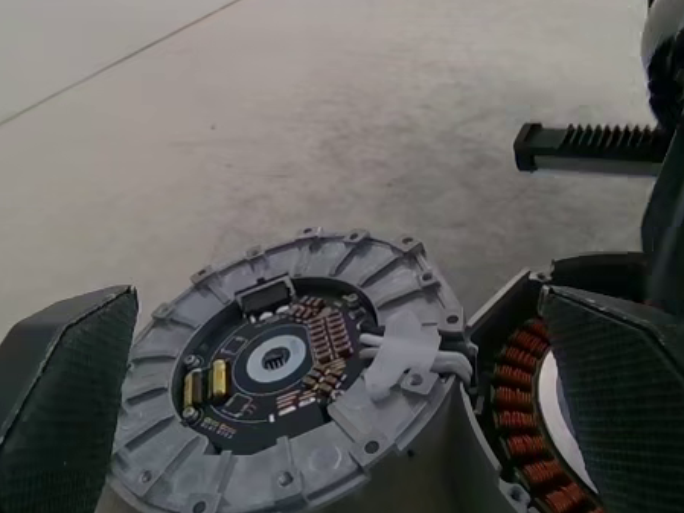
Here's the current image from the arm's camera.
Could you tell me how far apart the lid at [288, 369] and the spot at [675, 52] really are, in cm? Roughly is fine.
11
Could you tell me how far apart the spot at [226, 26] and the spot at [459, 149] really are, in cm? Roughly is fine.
23
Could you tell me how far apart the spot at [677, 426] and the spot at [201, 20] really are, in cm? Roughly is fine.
44
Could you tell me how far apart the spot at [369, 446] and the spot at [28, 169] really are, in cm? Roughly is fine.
22
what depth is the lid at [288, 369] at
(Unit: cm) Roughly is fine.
14
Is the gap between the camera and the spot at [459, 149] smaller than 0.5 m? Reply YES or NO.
YES
